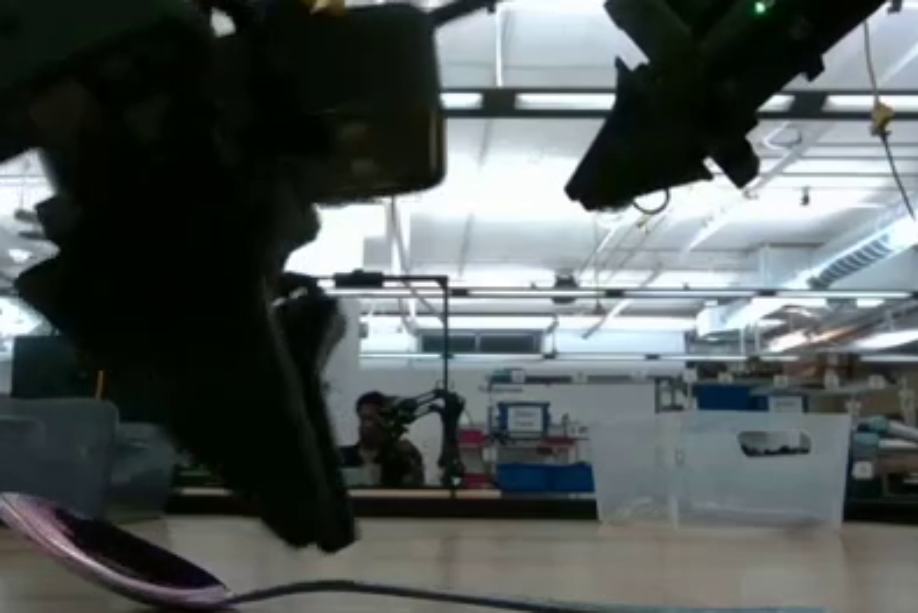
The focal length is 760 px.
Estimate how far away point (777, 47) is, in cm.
39.7
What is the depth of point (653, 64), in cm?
35.8
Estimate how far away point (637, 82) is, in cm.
40.9
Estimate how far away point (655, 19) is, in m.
0.36
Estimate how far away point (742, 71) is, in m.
0.40
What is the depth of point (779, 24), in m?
0.39
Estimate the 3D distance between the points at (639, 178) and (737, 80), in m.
0.08
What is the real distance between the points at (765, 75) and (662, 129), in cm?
5.9
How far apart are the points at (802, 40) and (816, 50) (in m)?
0.02
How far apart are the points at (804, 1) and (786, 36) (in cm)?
1.7
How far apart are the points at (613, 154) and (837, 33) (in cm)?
12.5
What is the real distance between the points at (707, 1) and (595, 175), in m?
0.10
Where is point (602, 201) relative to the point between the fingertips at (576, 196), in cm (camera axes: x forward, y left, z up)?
0.3, -1.7, -0.2
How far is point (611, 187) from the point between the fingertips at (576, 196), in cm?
2.3
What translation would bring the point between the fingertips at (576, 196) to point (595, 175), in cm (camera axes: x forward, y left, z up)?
-2.7, -0.5, 0.5
